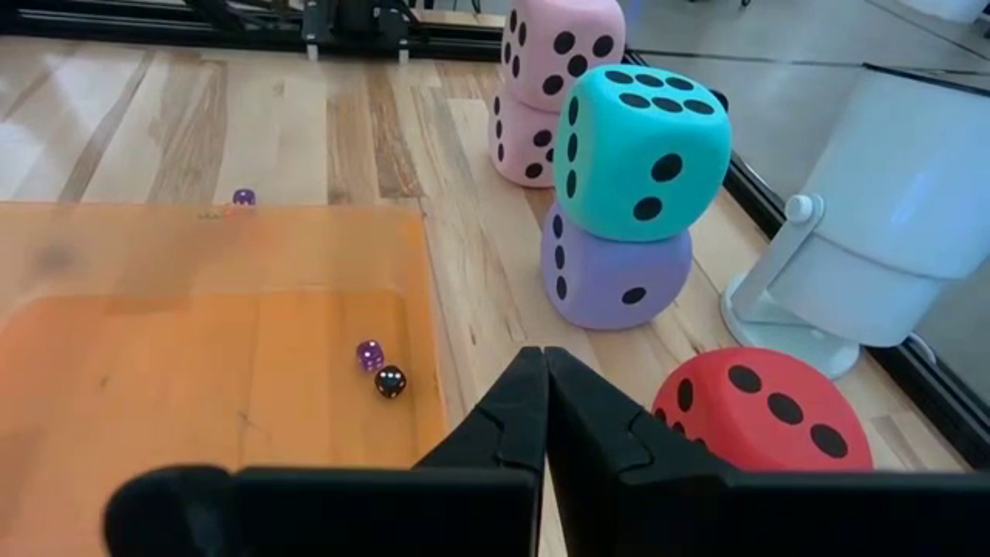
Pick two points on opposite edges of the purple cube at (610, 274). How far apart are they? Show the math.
Physical size: about 9.9 cm
Edges: (541, 259), (680, 289)
Apparent size = sqrt((680 - 541)^2 + (289 - 259)^2) = 142 px
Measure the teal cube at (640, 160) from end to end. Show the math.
Physical size: about 10.2 cm
Edges: (630, 240), (653, 68)
Apparent size = sqrt((653 - 630)^2 + (240 - 68)^2) = 174 px
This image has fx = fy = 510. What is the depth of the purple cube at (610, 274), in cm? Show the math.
Distance from the camera = focal length * physical size / apparent size = 510 * 9.9 / 142 = 35.6 cm
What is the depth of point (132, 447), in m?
0.259
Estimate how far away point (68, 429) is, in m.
0.261
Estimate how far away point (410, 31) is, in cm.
64.6
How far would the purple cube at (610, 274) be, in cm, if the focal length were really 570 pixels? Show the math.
Distance from the camera = focal length * physical size / apparent size = 570 * 9.9 / 142 = 39.7 cm
